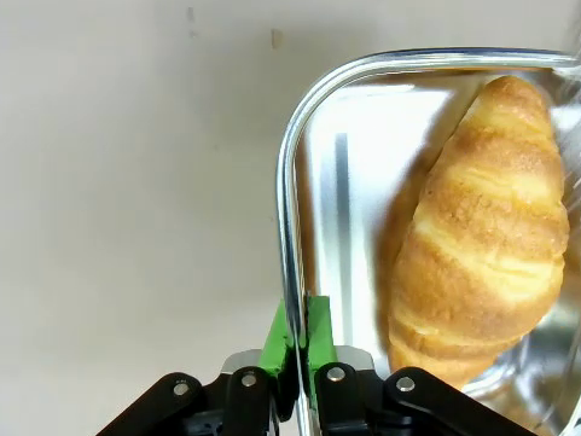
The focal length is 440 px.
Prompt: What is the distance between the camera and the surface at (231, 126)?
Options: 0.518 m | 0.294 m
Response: 0.294 m

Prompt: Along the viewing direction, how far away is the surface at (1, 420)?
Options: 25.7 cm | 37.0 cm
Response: 37.0 cm

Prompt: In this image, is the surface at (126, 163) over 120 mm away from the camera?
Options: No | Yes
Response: Yes

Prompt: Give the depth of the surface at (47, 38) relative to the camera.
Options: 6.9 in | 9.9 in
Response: 9.9 in

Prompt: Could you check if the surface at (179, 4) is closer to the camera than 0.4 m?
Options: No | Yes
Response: Yes

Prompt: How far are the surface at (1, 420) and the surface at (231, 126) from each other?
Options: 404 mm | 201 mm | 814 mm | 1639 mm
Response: 404 mm

